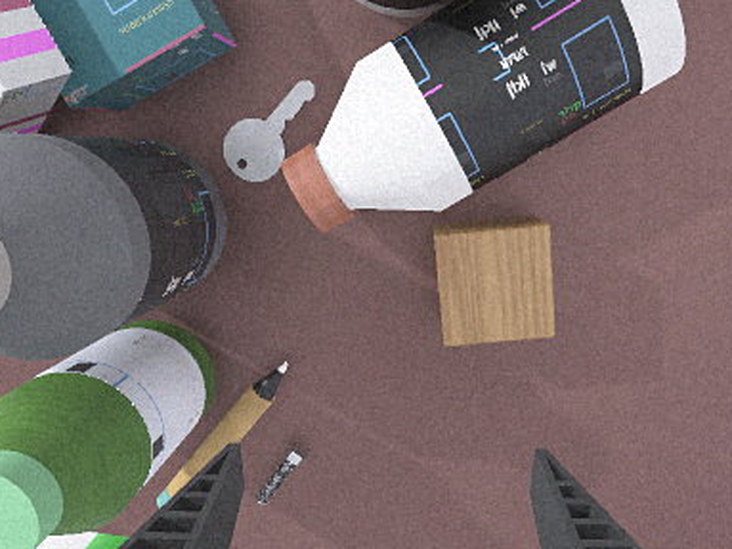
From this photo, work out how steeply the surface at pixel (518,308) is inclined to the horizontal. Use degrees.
0°.
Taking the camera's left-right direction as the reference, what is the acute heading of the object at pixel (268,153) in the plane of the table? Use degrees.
38°.
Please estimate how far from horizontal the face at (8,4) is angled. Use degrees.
46°.
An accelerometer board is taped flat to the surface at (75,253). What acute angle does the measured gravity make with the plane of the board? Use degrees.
35°.
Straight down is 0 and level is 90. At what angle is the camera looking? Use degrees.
11°.
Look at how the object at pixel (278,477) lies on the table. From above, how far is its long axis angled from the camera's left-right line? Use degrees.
54°.
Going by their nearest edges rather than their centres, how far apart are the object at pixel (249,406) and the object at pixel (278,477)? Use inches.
0.7 inches.
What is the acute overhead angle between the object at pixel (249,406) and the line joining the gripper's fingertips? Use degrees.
52°.
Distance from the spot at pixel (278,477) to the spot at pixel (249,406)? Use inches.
1.5 inches.
